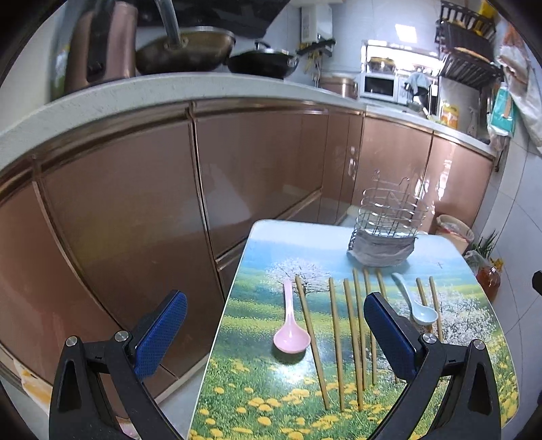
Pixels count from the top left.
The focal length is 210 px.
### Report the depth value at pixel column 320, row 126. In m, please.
0.646 metres

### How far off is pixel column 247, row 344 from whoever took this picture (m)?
0.259 metres

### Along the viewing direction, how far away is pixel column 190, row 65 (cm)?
39.4 centimetres

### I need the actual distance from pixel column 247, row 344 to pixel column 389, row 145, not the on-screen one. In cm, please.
127.0 centimetres

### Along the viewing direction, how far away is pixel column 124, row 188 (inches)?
9.3 inches

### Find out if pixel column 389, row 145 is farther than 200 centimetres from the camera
no

